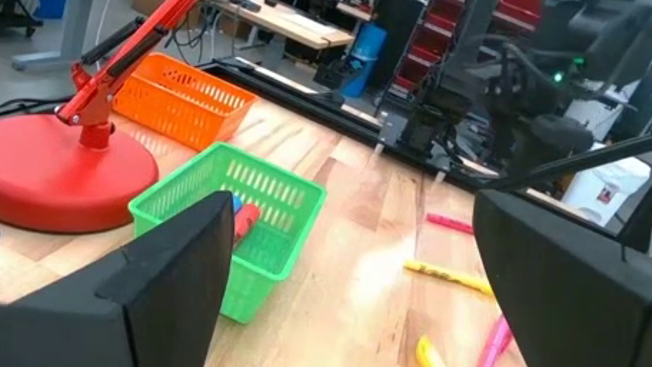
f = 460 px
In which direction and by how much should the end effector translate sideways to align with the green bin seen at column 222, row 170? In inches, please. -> 4.0 in left, roughly.
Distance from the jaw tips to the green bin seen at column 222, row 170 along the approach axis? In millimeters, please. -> Close to 302 mm.
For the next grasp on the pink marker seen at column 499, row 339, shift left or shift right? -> Going by the photo, right.
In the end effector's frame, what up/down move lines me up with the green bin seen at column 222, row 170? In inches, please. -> It's 5.0 in down in the gripper's frame.
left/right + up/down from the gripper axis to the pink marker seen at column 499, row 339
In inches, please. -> It's 6.0 in right and 10.1 in down.
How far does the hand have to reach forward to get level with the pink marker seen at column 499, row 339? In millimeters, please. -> 226 mm from the fingertips.
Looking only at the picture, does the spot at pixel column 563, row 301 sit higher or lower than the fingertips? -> The spot at pixel column 563, row 301 is lower in the picture.
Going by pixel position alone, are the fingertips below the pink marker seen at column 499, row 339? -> No.
